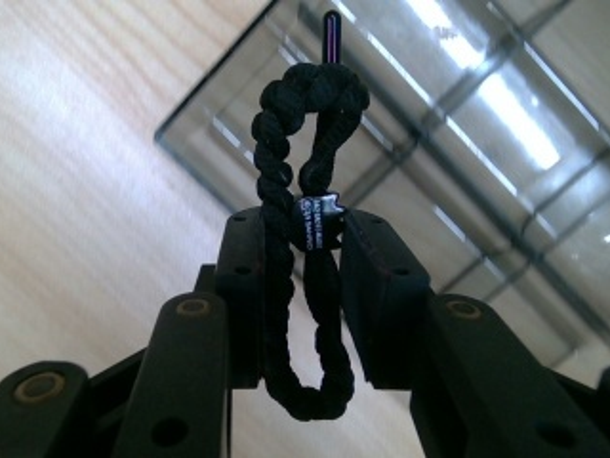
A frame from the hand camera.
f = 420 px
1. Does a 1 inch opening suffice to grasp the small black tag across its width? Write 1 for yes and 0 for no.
1
